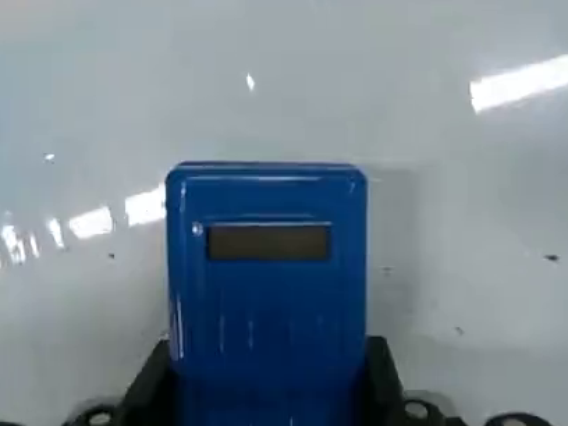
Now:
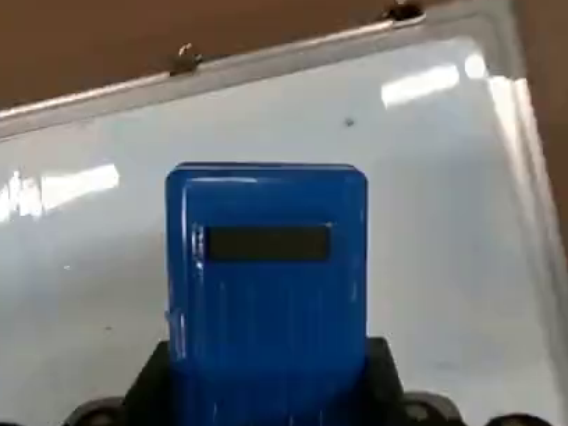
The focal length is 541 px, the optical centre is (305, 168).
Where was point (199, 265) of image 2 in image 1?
moved
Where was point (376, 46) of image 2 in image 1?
out of view
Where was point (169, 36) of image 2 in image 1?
out of view
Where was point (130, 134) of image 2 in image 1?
out of view
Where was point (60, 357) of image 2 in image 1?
[48, 297]
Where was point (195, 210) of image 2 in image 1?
moved
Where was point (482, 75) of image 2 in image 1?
out of view
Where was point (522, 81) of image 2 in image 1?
out of view
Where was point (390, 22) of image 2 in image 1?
out of view
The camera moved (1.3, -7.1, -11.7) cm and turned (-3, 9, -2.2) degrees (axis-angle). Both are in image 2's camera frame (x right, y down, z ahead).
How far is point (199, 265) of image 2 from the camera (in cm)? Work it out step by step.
In image 1: it moved, so can't triangulate
Estimated depth ≈ 12.8 cm
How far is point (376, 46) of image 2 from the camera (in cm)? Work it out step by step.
In image 1: out of view, so can't triangulate
Estimated depth ≈ 28.5 cm
